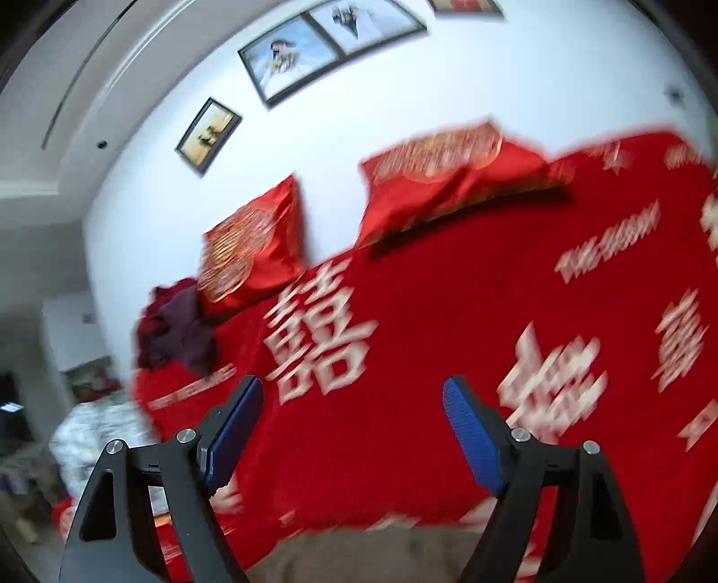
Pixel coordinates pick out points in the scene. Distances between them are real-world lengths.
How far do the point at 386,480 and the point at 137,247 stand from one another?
1390 mm

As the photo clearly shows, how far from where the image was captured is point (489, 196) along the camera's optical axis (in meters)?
0.460

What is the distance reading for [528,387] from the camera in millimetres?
367

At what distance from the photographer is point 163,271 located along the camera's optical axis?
0.970 m

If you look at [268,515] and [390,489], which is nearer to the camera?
[390,489]

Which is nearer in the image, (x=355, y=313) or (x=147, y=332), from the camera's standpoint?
(x=355, y=313)

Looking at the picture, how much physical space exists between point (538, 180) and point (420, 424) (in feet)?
1.703

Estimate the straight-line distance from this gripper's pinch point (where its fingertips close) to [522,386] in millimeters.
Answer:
377

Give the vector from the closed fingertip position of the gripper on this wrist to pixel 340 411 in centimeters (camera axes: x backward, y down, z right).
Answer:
(-37.1, 16.6, -2.5)

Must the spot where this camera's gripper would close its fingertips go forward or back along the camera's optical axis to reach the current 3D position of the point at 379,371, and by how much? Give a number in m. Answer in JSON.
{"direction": "forward", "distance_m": 0.354}

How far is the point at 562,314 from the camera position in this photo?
1.215 ft

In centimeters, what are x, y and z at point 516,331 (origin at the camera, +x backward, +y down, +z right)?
(-40.1, 4.4, 27.1)

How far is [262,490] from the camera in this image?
1.858ft

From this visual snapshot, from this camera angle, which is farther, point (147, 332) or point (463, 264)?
point (147, 332)

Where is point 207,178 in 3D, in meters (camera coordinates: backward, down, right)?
(-0.853, -0.476, -0.543)

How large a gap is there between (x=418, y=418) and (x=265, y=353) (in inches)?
14.41

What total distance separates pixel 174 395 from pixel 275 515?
1.554 ft

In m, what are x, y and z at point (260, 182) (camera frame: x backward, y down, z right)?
(-0.787, -0.392, -0.295)

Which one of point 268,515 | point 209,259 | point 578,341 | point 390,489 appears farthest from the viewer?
point 209,259

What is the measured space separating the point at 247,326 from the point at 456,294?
0.482m

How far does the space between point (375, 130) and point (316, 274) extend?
0.454 meters

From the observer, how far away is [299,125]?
72.9 centimetres

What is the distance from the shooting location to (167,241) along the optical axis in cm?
94.7

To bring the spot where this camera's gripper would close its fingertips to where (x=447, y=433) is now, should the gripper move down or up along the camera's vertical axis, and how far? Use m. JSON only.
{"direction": "down", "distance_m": 0.176}

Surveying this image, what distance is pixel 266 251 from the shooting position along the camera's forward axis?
2.138 ft

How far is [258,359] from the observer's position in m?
0.611

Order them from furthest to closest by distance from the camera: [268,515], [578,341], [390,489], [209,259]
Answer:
1. [209,259]
2. [268,515]
3. [390,489]
4. [578,341]
